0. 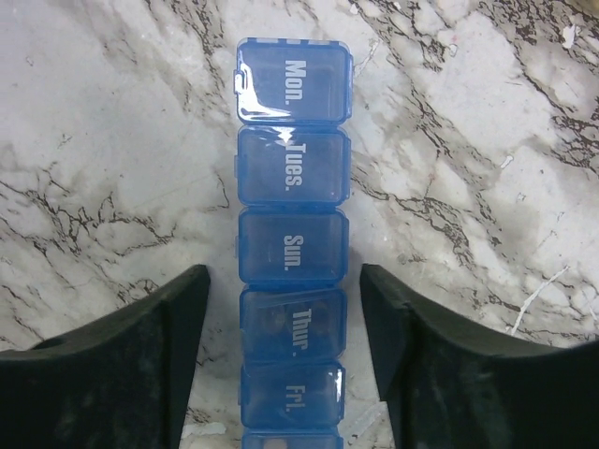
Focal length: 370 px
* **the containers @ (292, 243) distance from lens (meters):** 0.131
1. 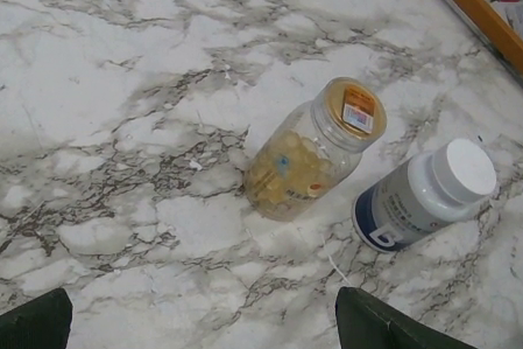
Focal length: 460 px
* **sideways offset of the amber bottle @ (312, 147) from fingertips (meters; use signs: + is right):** +0.055
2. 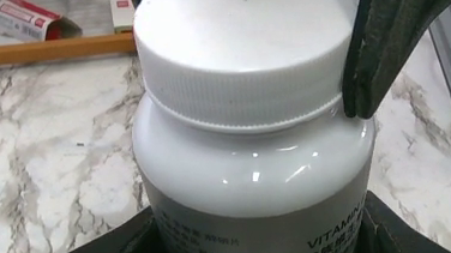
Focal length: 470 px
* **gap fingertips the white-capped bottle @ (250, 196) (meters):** 0.070
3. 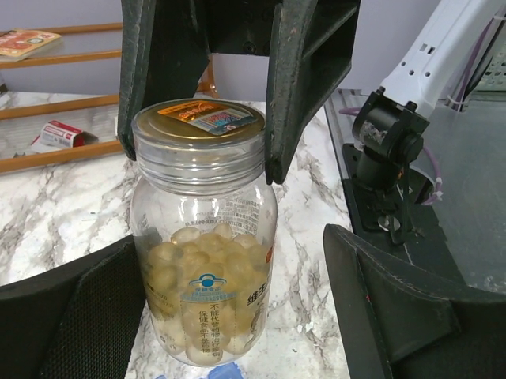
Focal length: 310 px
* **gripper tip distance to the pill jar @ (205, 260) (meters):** 0.058
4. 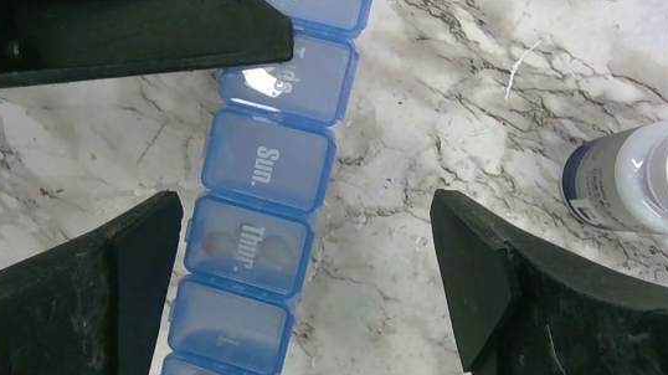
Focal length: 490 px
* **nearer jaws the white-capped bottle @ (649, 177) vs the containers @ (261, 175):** containers
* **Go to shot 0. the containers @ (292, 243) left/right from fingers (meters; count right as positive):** +0.004
